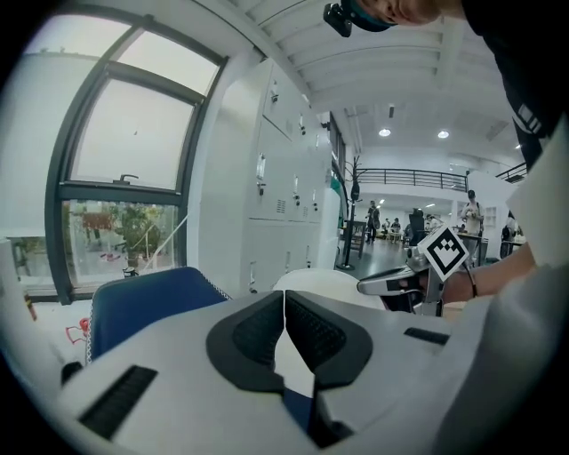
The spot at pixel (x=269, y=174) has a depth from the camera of 23.2 inches.
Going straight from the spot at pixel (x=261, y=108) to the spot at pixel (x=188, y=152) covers 28.1 inches.
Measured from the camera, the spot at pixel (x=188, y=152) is 32.3 inches away.
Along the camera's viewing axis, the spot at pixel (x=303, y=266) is 40.4 inches out.
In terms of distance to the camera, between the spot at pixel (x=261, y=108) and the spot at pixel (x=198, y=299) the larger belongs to the spot at pixel (x=261, y=108).
